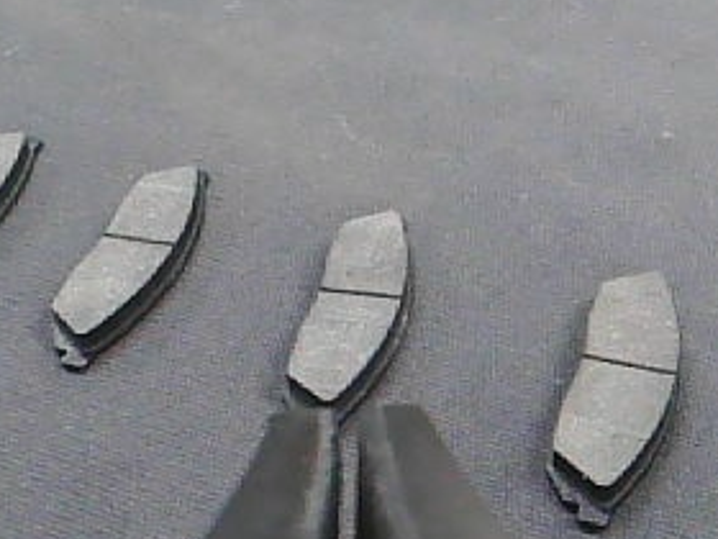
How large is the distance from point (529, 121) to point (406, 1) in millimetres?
121

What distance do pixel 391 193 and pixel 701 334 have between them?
5.70 inches

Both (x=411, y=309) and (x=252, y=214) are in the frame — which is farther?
(x=252, y=214)

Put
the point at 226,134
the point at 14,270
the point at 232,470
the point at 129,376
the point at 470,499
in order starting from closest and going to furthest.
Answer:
the point at 470,499 → the point at 232,470 → the point at 129,376 → the point at 14,270 → the point at 226,134

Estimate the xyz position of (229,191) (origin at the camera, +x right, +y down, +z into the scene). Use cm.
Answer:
(-5.7, -3.4, 55.4)

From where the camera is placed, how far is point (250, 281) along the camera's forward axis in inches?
20.21

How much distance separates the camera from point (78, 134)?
0.59 meters

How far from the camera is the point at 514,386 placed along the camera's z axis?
465mm

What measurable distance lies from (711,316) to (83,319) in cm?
23.9

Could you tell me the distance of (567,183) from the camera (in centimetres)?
54.3

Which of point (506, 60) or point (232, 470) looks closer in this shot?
point (232, 470)

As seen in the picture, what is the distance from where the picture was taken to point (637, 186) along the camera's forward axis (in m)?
0.54

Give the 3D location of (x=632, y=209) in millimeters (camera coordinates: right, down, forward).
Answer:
(114, -25, 529)

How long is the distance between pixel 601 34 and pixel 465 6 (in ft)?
0.24

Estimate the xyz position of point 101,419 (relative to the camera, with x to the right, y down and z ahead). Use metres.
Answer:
(-0.094, 0.055, 0.467)

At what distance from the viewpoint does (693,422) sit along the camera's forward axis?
44.7cm

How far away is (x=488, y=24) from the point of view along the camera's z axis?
2.085 ft

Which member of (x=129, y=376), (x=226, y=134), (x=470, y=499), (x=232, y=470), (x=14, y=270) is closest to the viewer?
(x=470, y=499)

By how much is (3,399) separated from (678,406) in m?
0.25

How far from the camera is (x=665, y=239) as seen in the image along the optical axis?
51.4cm

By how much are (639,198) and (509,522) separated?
0.17m

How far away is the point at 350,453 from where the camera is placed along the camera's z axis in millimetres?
447

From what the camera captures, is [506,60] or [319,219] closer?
[319,219]
